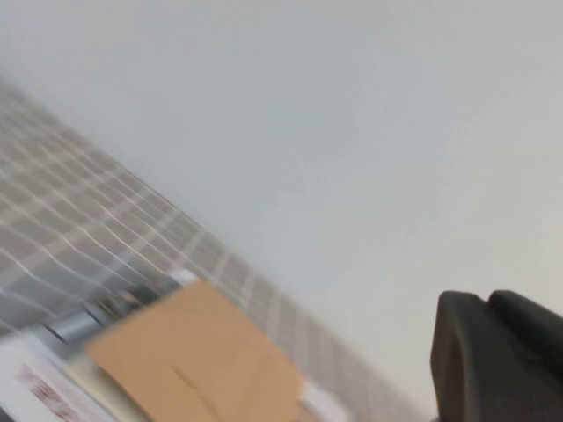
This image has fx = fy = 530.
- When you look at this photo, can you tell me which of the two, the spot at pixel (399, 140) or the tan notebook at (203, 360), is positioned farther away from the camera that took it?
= spot at pixel (399, 140)
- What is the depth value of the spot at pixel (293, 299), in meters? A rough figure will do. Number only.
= 0.78
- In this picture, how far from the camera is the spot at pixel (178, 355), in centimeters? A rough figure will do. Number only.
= 36
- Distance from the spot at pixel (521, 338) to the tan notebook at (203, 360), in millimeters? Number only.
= 307
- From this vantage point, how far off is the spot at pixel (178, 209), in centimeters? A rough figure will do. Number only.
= 77
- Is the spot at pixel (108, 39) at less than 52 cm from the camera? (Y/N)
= N
